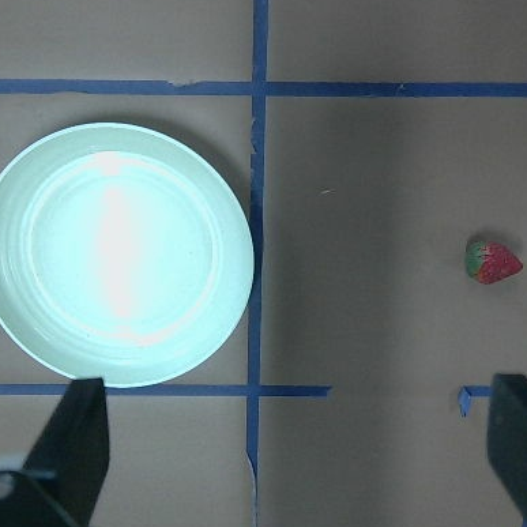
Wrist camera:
Q: distance left right from fingers to the plate near (x=117, y=260)?
A. left: 4.6in B. right: 4.6in
A: A
Q: If the end effector travels 30in straight along where it's pointed, does it stop short of the plate near (x=117, y=260)?
A. Yes B. No
A: B
